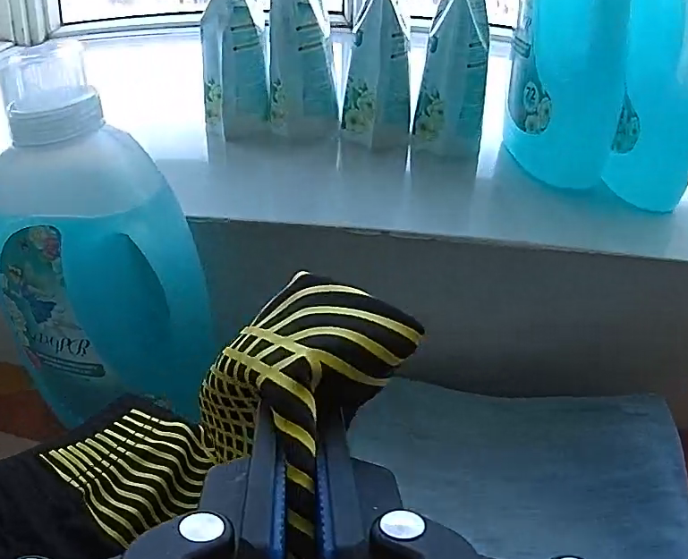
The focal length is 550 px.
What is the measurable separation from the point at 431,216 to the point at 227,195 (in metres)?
0.145

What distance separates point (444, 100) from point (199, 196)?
219mm

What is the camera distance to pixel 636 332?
38.1cm

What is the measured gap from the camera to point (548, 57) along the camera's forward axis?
1.292 feet

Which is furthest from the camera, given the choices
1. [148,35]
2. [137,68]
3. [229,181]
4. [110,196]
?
[148,35]

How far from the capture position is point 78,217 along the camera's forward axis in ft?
0.962

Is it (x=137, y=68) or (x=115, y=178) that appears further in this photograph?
(x=137, y=68)

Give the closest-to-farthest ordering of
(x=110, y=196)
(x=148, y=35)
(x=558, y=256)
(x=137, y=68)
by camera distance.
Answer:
(x=110, y=196) < (x=558, y=256) < (x=137, y=68) < (x=148, y=35)

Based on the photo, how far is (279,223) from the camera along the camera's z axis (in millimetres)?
360

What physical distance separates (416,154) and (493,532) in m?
0.310

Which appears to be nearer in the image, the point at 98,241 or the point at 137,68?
the point at 98,241

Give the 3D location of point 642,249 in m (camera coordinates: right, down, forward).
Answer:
(0.215, -0.022, 0.357)

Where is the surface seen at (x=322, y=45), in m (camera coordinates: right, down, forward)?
(-0.016, -0.208, 0.463)

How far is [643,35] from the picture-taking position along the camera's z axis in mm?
347

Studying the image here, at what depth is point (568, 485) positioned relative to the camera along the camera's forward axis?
32.7cm

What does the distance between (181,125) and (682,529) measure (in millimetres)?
544

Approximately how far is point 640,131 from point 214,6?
366 millimetres

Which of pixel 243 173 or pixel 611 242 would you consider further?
pixel 243 173

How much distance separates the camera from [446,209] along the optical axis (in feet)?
1.257

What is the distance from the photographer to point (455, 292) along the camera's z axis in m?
0.378

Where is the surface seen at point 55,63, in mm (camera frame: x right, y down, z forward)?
(-172, -132, 285)

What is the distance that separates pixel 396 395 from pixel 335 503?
31.3cm

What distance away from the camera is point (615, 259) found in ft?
1.160
